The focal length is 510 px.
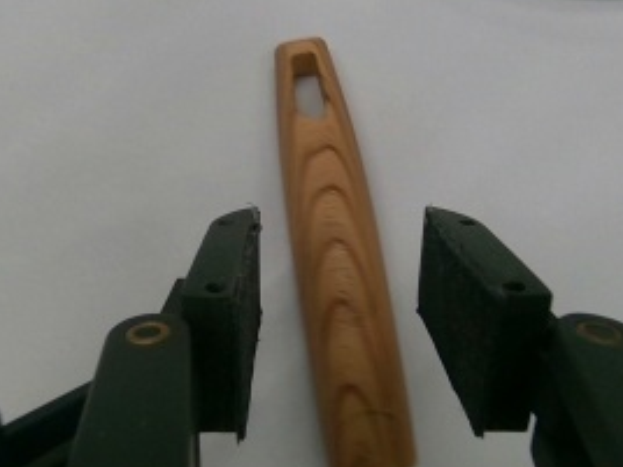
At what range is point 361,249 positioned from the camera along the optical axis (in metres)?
0.134

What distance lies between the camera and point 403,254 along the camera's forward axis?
0.486 ft

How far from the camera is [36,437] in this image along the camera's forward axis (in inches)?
2.42

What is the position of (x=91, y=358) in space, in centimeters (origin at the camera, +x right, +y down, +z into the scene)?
(-6.3, 3.6, 14.2)

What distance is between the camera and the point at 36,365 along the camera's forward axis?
141 millimetres

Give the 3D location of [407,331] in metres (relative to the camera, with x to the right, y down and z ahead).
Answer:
(0.027, 0.027, 0.143)

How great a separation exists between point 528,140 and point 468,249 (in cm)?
8.8

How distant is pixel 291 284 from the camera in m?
0.146

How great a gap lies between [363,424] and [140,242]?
0.081 m

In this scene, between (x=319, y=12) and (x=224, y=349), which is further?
(x=319, y=12)

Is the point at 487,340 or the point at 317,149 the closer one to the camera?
the point at 487,340

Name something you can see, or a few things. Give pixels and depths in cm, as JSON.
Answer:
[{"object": "handle", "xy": [331, 210], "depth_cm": 13.6}]

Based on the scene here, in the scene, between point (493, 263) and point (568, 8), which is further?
point (568, 8)

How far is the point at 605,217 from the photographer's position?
0.151 metres

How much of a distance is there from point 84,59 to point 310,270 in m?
0.105

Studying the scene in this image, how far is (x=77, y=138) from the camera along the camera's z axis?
15.6cm

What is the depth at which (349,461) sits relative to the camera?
12.1 cm

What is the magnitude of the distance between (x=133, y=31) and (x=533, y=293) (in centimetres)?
15.0
